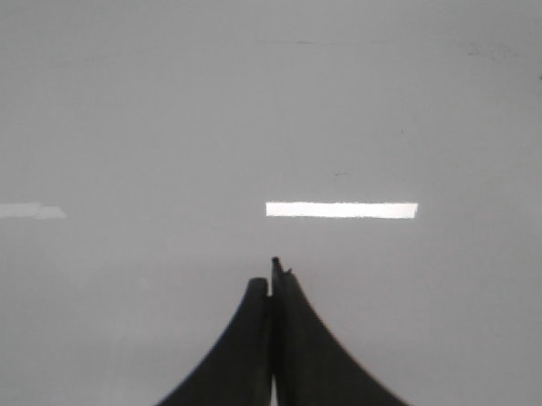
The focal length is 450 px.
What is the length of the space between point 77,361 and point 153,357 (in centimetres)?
5.6

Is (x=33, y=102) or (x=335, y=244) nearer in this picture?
(x=335, y=244)

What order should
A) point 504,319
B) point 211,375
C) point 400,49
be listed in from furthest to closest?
1. point 400,49
2. point 504,319
3. point 211,375

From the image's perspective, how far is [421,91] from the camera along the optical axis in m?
0.321

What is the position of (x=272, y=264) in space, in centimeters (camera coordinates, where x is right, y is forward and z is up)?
(0.1, 31.3, -4.3)

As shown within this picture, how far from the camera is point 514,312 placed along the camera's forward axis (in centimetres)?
29.4

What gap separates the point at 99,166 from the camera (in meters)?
0.336

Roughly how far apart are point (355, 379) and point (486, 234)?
26.2cm

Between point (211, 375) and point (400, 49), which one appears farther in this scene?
point (400, 49)

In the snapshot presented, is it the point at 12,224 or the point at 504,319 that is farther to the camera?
the point at 12,224

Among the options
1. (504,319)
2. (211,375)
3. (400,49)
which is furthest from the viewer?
(400,49)

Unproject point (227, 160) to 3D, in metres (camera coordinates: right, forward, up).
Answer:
(-0.032, 0.326, 0.031)

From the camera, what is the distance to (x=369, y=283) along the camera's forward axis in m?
0.306

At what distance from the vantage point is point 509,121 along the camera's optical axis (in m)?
0.311

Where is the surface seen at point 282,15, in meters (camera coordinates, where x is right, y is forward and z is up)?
(0.009, 0.339, 0.143)

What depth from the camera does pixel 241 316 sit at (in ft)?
0.315

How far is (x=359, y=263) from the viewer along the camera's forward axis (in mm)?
308

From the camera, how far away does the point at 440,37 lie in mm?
326

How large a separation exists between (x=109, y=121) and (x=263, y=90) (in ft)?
0.390

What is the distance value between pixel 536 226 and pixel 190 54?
273 millimetres

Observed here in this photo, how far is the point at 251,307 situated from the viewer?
0.333ft

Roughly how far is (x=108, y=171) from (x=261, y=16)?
166mm

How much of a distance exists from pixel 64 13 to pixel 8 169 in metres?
0.131
